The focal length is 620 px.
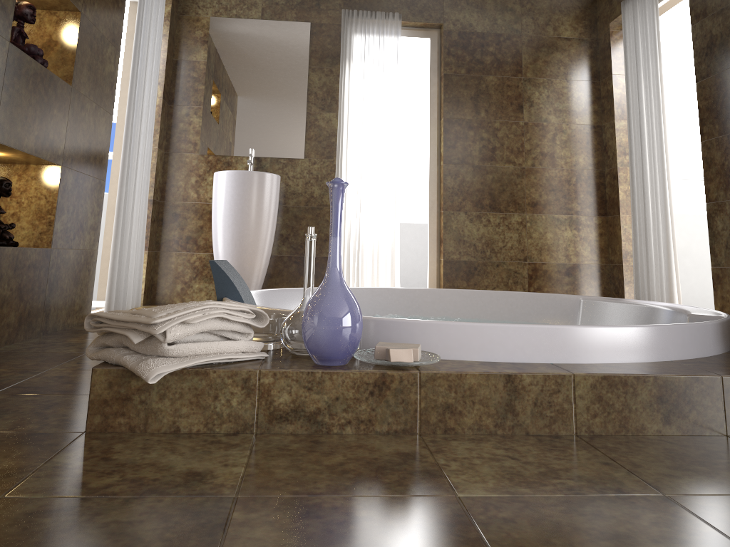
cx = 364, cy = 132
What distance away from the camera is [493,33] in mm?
4922

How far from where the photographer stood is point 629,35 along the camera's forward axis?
440 cm

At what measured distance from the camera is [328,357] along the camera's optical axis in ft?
4.31

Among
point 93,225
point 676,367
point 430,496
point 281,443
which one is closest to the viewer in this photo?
point 430,496

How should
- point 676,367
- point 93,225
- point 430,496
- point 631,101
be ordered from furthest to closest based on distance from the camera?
point 631,101, point 93,225, point 676,367, point 430,496

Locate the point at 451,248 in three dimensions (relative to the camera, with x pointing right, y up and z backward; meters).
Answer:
(0.64, -0.86, -4.55)

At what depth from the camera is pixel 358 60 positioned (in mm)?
4734

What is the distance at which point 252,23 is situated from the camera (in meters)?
4.76

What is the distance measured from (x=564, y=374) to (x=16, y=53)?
2.09 m

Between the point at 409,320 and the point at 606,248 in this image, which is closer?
the point at 409,320

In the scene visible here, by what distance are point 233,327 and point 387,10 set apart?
383 cm

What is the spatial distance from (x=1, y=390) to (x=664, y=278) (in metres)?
3.58

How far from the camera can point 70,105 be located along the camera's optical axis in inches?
108

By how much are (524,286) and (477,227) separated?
1.78 feet

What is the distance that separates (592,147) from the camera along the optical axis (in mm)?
4802

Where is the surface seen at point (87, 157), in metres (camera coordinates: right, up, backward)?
(-1.34, -0.12, -2.98)

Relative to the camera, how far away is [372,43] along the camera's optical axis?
15.7ft

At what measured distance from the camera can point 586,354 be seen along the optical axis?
1.46 metres

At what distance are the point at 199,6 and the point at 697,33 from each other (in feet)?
11.3

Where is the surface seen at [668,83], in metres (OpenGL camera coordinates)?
(2.26, 0.36, -4.58)

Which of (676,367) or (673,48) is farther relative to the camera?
(673,48)

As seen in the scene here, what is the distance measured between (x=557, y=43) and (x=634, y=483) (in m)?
4.29

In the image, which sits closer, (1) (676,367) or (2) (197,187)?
(1) (676,367)
